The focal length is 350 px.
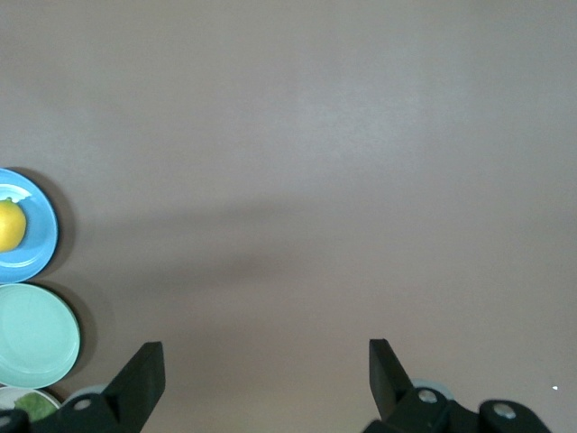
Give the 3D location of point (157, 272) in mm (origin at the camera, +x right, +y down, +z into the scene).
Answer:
(-234, 96, 610)

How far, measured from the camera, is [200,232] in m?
0.60

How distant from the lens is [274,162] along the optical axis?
57.6 cm

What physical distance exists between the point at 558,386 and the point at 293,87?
2.335 ft

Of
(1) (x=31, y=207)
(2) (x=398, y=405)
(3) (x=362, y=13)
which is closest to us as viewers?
(2) (x=398, y=405)

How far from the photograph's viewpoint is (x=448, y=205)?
0.58 metres

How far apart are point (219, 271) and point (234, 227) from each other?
0.08m

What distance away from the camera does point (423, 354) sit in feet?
2.05

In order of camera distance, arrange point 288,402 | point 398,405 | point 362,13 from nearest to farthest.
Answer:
point 398,405
point 362,13
point 288,402

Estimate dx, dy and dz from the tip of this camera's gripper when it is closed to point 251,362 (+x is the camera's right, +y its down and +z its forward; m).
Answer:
(-0.062, 0.203, 0.471)

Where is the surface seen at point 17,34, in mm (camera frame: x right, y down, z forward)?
(-433, -291, 550)

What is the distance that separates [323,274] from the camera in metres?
0.60

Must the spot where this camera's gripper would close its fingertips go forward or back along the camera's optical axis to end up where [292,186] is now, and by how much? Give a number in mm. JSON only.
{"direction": "forward", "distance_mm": 417}

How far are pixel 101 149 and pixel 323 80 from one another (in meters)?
0.38

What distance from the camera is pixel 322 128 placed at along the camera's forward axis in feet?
1.85

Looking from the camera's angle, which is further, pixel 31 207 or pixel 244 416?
pixel 244 416

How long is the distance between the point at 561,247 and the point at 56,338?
900 mm

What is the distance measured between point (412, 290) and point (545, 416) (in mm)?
355

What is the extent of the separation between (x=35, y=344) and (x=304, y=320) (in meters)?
0.49

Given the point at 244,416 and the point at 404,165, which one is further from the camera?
the point at 244,416

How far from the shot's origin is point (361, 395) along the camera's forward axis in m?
0.64

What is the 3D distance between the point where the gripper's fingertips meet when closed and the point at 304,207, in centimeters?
43.1

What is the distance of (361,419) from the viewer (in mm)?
649

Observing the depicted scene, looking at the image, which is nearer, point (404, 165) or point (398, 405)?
point (398, 405)

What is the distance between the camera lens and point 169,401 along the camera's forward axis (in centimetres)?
65.1

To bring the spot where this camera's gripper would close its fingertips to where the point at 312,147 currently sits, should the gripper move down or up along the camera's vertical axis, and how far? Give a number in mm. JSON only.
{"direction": "up", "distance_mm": 175}

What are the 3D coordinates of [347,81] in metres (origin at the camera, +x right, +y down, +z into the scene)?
(0.090, -0.217, 0.553)
